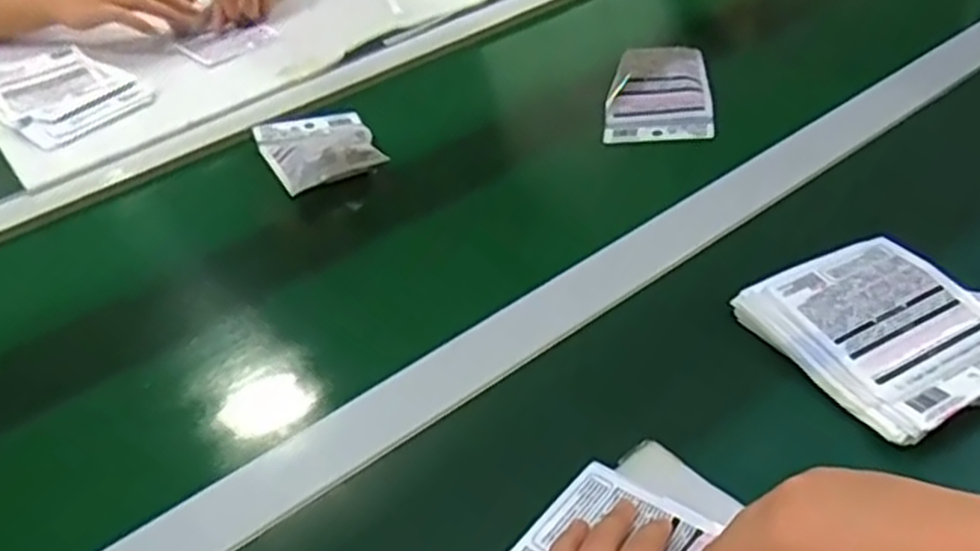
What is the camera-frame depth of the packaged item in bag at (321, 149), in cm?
78.6
